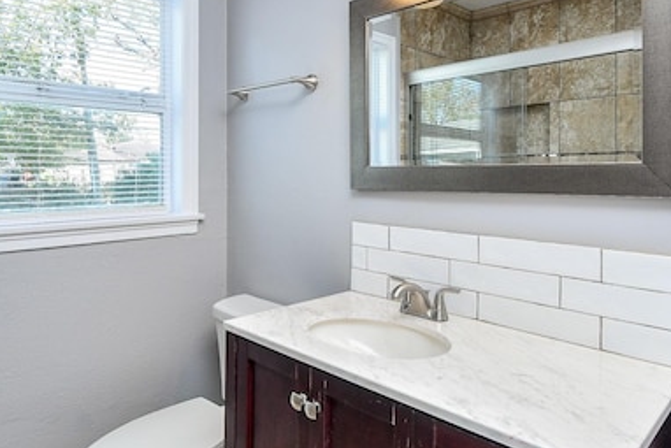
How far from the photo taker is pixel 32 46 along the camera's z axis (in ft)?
5.37

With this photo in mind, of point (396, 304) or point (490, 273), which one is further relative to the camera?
point (396, 304)

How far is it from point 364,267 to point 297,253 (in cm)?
35

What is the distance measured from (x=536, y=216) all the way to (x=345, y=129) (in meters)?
0.70

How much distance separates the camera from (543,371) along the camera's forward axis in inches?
37.2

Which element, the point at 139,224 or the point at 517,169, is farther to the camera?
the point at 139,224

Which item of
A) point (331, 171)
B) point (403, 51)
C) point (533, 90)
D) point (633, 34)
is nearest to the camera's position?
point (633, 34)

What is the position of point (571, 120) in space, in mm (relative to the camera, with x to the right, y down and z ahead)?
(548, -240, 1054)

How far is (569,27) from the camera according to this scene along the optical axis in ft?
3.39

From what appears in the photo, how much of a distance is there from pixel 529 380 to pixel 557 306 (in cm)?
26

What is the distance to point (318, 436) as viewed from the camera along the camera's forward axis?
3.50 feet

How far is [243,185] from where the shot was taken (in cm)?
204

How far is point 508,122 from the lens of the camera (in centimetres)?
117

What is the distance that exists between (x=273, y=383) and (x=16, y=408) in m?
1.02

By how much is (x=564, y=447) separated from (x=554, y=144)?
2.17ft

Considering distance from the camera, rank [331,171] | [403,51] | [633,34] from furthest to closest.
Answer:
[331,171]
[403,51]
[633,34]

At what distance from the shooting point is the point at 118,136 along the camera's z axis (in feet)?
6.11

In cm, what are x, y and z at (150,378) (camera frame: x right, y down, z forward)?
(-69, 57, 199)

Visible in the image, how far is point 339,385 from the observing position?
3.31ft

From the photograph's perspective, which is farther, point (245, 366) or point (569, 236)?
point (245, 366)

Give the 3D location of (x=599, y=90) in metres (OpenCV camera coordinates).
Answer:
(0.59, -0.30, 1.00)

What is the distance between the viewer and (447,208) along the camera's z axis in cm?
134

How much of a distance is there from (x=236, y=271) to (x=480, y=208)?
3.93 ft
